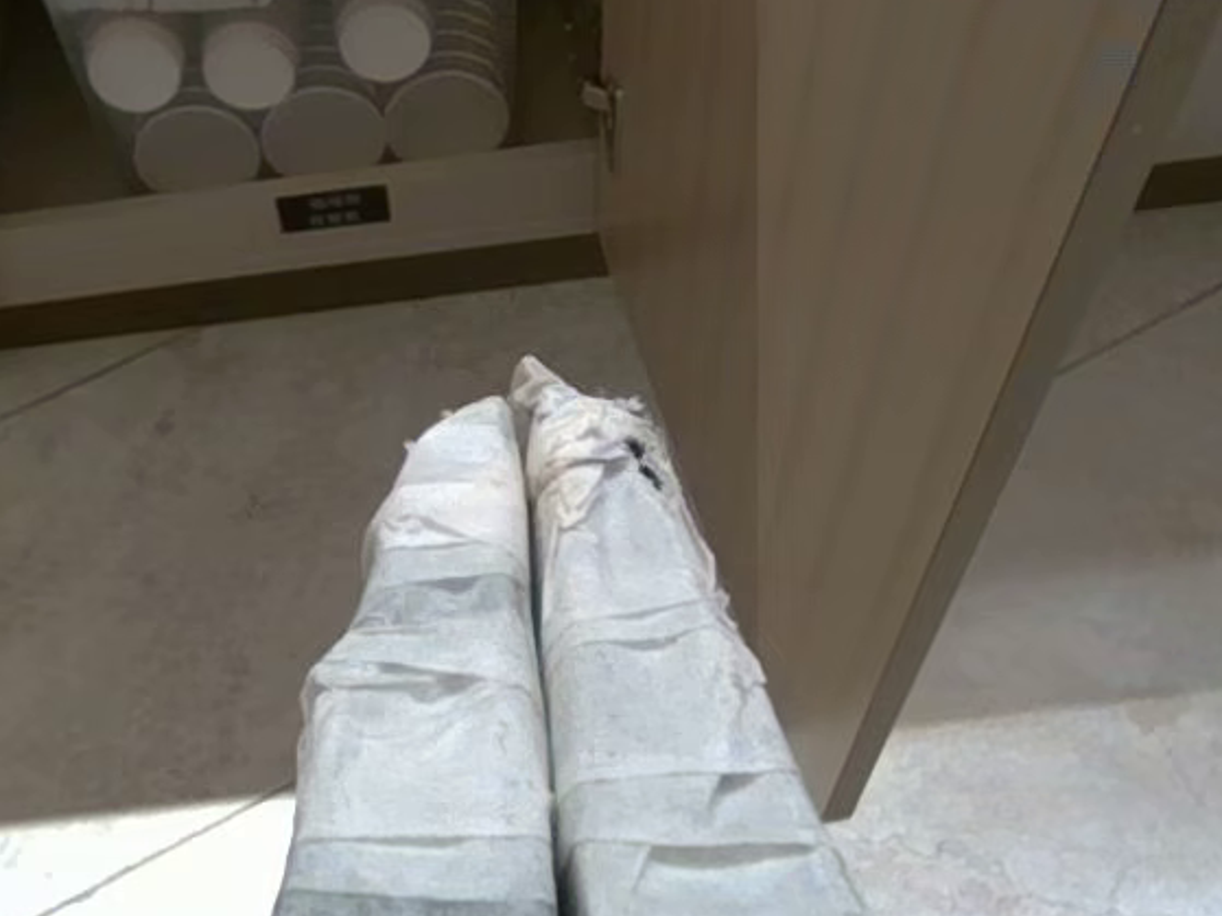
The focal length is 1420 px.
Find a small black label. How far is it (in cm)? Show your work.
Position in the image: (348, 206)
Endpoints: (278, 217), (390, 201)
Span in the image = sqrt((390 - 278)**2 + (217 - 201)**2) = 113 px
True span ~ 7.1 cm
Distance = focal length * true span / span in the image = 1420 * 7.1 / 113 = 89.2 cm
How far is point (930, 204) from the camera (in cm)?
40.4
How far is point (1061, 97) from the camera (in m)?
0.329
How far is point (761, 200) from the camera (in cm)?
54.4
